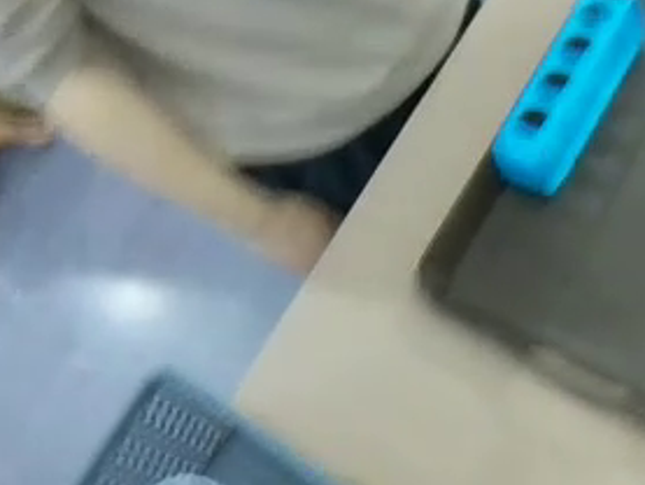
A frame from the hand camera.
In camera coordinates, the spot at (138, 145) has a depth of 74.2 cm.
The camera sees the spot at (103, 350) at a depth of 194.2 cm.
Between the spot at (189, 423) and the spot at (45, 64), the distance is 30.7 cm.
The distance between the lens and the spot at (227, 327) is 183.3 cm.
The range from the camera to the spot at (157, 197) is 208.3 cm.
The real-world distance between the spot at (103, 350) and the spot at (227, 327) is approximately 33.4 cm.
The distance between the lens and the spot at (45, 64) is 64.5 cm.
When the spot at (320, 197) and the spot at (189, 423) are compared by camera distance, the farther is the spot at (320, 197).
